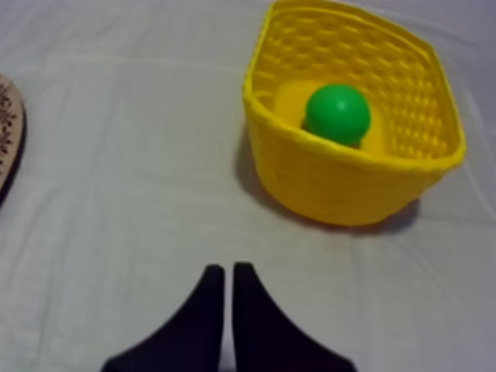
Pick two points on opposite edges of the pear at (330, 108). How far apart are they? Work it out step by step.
Physical size ≈ 5.8 cm
Opposite edges: (308, 100), (370, 124)
Size in the image = √((370 − 308)² + (124 − 100)²) = 66 px
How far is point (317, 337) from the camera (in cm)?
26.1
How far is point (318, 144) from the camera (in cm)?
23.6
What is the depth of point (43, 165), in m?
0.31
